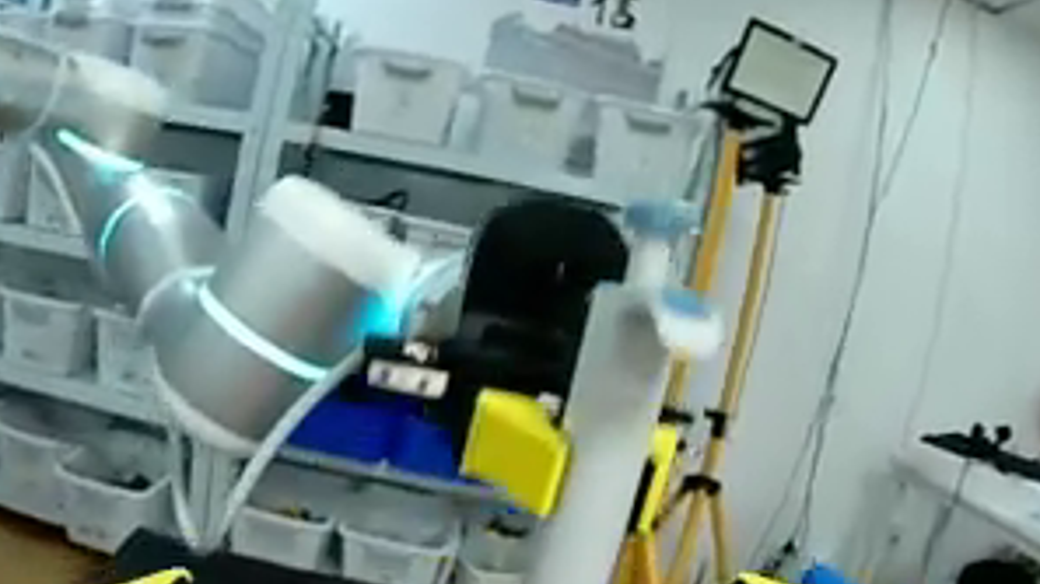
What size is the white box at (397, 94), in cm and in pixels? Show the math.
Real size ≈ 25.5 cm
Edge pixels: (356, 88), (453, 104)
Apparent size = √((453 - 356)² + (104 - 88)²) = 98 px
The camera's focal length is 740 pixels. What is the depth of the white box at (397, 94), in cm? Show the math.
Depth = focal length · real size / apparent size = 740 · 25.5 / 98 = 192.6 cm
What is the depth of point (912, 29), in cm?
237.4
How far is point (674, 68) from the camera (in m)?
2.377
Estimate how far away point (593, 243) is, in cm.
29.1
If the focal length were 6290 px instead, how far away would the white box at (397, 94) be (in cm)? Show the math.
Depth = focal length · real size / apparent size = 6290 · 25.5 / 98 = 1636.7 cm
